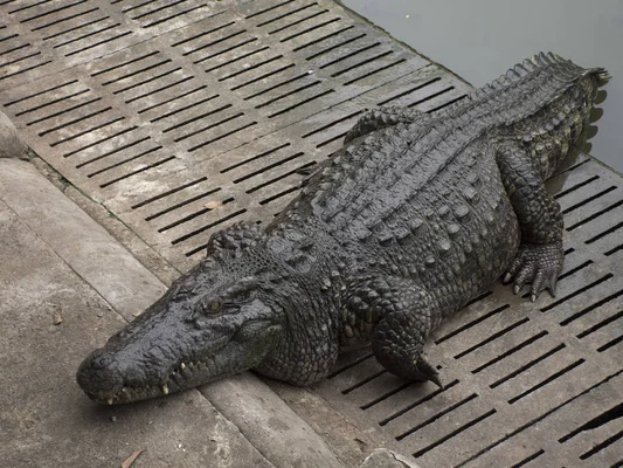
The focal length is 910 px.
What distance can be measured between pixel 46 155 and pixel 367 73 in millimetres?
2323

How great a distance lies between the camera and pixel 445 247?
475 cm

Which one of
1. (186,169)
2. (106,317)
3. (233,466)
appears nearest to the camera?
(233,466)

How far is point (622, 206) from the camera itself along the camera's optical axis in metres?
5.59

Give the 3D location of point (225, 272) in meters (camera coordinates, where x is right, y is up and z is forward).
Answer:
(-0.41, -0.18, 4.34)

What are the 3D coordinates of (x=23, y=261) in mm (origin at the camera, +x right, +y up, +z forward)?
(-1447, -138, 4569)

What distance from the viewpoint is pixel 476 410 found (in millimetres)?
4475

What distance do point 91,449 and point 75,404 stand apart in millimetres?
272

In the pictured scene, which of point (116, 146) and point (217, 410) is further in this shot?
point (116, 146)

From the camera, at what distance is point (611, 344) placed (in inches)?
189

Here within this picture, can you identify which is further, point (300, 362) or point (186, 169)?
point (186, 169)

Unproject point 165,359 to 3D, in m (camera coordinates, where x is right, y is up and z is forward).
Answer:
(-0.63, -0.54, 3.92)

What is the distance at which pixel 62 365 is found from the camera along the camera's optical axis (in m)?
4.06

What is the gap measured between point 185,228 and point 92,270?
95 centimetres

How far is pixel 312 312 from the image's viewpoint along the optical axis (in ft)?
14.6

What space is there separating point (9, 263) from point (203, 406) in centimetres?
136

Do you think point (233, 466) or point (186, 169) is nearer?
point (233, 466)

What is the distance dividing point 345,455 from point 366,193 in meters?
1.40

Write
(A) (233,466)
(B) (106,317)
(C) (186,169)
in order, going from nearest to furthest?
(A) (233,466) → (B) (106,317) → (C) (186,169)

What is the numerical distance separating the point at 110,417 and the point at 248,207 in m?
1.99

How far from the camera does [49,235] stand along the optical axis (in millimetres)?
4725

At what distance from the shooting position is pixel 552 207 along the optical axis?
5.20m

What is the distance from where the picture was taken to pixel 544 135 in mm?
5571
